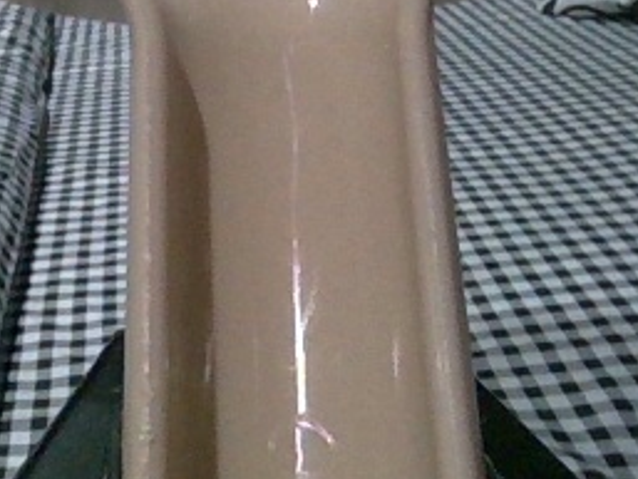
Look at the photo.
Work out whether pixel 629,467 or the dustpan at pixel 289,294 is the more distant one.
Pixel 629,467
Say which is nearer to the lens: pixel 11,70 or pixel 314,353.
Pixel 314,353
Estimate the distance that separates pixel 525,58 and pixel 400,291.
About 42.8 inches
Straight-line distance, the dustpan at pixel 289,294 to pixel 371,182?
About 0.5 inches
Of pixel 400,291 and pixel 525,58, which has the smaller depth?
Pixel 400,291
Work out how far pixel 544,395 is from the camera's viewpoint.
About 23.5 inches
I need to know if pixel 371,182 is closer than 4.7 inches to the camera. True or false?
True
